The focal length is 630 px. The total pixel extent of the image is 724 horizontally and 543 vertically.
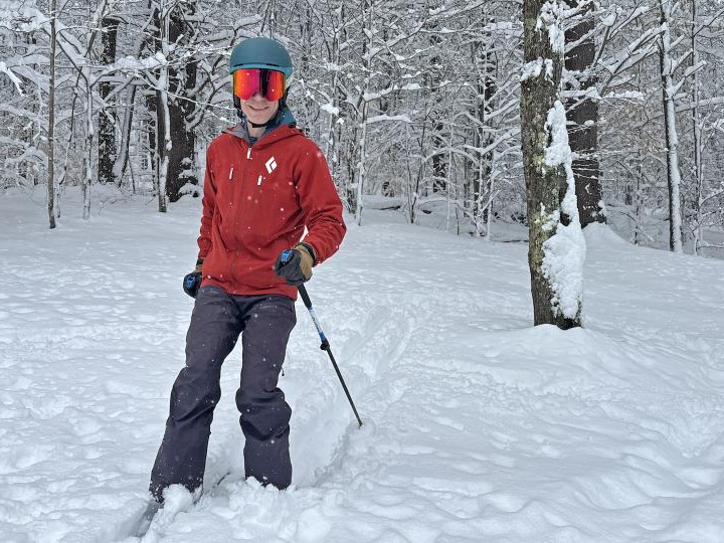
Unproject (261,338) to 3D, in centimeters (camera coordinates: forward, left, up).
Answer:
(291, 46, -31)

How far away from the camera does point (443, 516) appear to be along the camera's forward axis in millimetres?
2734

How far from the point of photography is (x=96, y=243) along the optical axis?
367 inches

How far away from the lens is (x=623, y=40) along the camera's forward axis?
16.7m

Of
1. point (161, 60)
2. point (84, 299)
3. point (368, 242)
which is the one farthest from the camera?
point (368, 242)

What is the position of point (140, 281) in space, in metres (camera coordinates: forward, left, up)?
(7.38, 2.63, -0.11)

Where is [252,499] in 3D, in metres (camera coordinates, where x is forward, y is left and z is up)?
(2.70, 0.47, -0.98)

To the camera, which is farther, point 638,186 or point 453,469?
point 638,186

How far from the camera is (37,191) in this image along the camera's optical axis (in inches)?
573

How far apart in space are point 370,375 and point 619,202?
21249 millimetres

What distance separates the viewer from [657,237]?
812 inches

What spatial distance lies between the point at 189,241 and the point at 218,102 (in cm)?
545

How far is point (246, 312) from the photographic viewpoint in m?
3.06

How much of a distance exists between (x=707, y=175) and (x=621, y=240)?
12225mm

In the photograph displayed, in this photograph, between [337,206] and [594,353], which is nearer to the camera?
[337,206]

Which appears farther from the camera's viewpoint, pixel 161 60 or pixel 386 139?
pixel 386 139

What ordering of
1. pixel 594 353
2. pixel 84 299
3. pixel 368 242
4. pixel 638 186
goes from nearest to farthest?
pixel 594 353
pixel 84 299
pixel 368 242
pixel 638 186

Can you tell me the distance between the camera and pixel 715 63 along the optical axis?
19661 mm

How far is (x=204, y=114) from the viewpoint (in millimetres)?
14913

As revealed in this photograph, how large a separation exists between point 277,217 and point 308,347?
2.80 m

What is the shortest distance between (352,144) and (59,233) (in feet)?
31.5

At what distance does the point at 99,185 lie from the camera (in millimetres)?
16352

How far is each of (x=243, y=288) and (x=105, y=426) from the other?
4.79 feet
